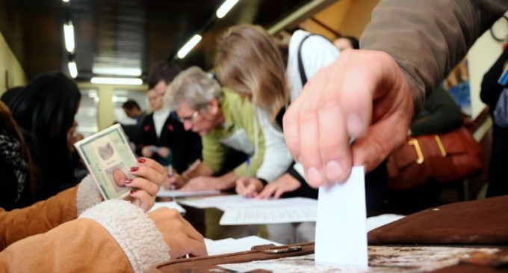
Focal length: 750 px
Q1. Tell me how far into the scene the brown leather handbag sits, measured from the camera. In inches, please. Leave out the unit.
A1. 105

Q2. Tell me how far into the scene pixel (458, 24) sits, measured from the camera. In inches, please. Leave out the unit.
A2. 55

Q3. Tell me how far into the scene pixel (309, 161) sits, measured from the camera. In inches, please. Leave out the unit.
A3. 45

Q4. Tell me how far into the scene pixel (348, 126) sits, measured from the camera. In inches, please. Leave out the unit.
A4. 45

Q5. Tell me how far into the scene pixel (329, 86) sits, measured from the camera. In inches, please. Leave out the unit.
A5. 45

